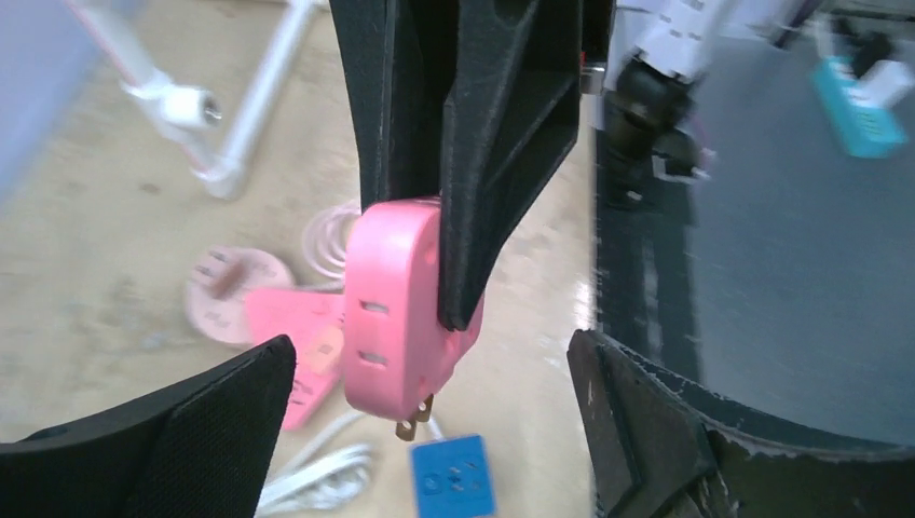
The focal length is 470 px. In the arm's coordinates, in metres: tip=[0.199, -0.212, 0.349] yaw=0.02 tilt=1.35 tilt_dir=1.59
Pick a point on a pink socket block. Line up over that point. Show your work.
Pink socket block: pixel (401, 351)
Where the gripper would land: (439, 339)
Offset right in the picture ≈ -0.005 m
Offset up in the picture ≈ -0.018 m
Picture right, in the arm's axes = (cos(yaw), sin(yaw)) = (cos(0.02), sin(0.02)) = (1.000, 0.020)
Picture up, in the arm's axes = (-sin(yaw), cos(yaw)) = (-0.020, 1.000)
Move = offset right × picture right + offset up × picture up = -0.005 × (1.000, 0.020) + (-0.018) × (-0.020, 1.000) = (-0.005, -0.018) m
Target = tip + move = (0.199, -0.212) + (-0.005, -0.018) = (0.194, -0.230) m
Distance to move = √((-0.005)² + (-0.018)²) = 0.019 m
Already lined up (within 0.02 m)? 0.019 < 0.02, so yes
